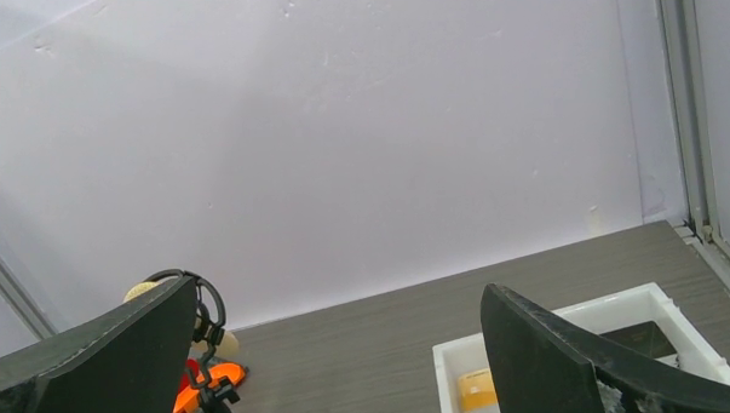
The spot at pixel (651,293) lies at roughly 53.6 cm from the camera.
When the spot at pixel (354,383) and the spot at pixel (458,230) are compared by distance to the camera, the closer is the spot at pixel (354,383).
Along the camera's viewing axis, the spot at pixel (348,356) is 75.7 cm out.
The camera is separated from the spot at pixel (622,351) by 9.5 cm.
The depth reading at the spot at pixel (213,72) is 77.6 cm.
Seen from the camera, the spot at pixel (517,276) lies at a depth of 78.1 cm.
